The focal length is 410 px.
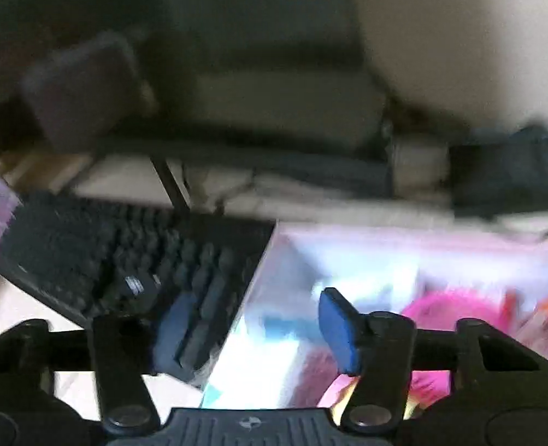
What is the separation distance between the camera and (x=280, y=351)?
0.18 m

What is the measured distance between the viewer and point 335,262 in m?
0.25

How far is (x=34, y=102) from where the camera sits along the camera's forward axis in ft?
1.25

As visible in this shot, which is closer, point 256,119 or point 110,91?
point 256,119

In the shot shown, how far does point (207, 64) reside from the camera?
215mm

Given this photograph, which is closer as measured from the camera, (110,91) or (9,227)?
(110,91)

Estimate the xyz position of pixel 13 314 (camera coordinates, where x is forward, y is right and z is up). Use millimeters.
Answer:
(414, -313, -116)

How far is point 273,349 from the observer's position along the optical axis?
7.12 inches

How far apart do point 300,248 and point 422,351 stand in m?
0.17

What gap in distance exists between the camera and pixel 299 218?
1.100 ft

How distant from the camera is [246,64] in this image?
19.9cm

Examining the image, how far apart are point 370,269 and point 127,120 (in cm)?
22.0

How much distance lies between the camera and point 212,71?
0.22m

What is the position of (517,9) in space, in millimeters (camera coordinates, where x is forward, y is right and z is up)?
(201, 158, 132)

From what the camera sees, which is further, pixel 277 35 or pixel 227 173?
pixel 227 173

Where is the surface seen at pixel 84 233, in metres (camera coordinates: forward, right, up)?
(0.383, -0.191, -0.012)

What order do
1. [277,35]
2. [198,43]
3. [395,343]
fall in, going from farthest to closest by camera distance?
[198,43]
[277,35]
[395,343]

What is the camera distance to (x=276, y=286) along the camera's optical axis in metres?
0.25

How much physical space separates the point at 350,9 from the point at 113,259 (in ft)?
0.96

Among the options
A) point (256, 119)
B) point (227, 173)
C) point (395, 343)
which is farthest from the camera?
point (227, 173)

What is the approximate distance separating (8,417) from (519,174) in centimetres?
29.5

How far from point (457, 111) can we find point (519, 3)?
10.6 centimetres

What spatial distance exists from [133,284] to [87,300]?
0.05 m
